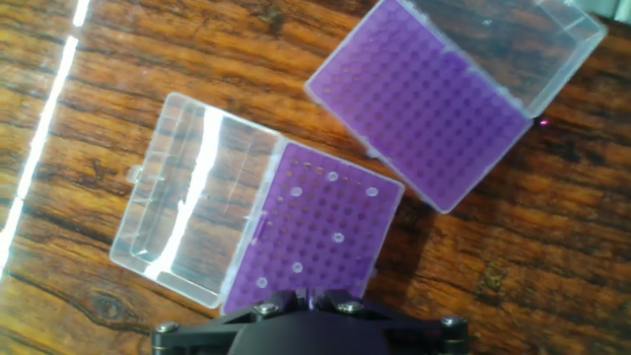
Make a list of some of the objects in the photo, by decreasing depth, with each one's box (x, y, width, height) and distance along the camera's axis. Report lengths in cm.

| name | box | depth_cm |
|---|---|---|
| purple pipette tip box | [110, 94, 294, 219] | 32.9 |
| purple pipette tip box | [306, 0, 226, 213] | 28.2 |

